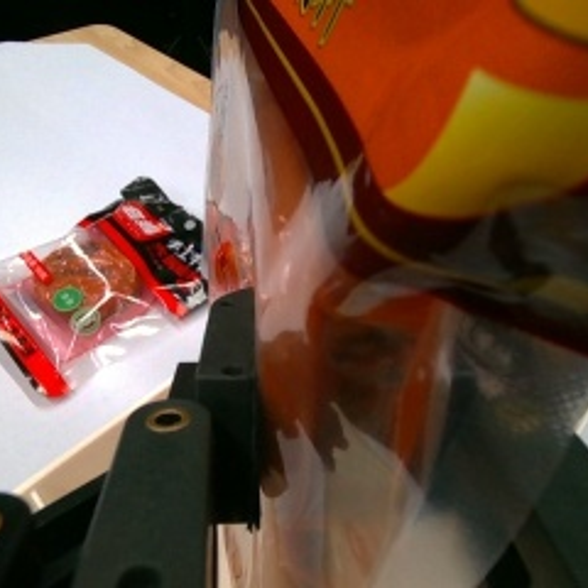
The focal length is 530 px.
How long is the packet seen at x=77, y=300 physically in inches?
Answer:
I'd guess 6.0 in.
